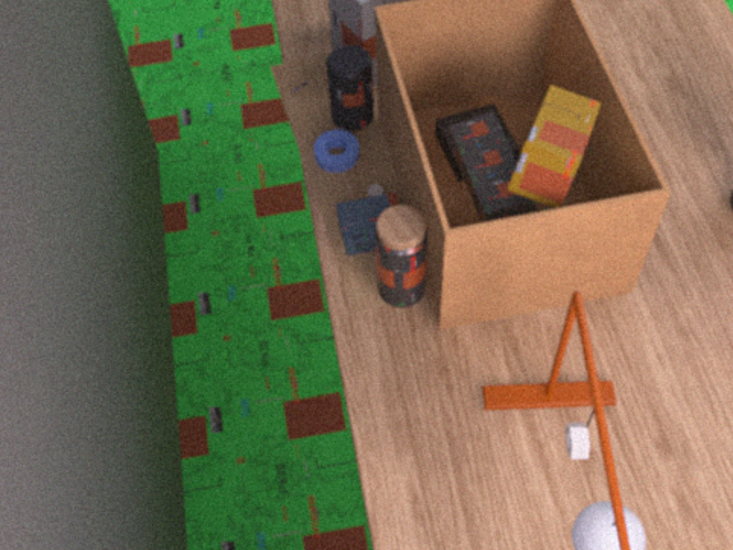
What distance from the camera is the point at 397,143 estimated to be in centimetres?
131.0

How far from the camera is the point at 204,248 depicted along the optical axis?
92.42 inches

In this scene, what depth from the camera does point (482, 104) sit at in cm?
146.1

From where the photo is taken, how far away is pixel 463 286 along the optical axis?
117.7 cm

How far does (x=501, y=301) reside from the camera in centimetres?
122.9

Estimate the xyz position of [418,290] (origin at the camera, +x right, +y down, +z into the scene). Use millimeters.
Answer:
(68, 20, 1252)

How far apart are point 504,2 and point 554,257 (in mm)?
382

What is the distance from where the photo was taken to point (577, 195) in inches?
53.69

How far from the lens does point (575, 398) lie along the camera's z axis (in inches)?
46.92

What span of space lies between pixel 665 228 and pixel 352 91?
0.47m

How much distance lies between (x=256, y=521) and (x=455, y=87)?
40.36 inches

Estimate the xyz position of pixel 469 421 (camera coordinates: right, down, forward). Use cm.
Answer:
(12.5, 17.9, 119.3)

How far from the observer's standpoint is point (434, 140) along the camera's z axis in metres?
1.43

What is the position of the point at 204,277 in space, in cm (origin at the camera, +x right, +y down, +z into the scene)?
(-39.0, 0.6, 230.3)

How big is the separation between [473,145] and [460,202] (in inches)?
6.09

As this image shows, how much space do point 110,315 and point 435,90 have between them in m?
0.64

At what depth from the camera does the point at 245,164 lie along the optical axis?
97.76 inches
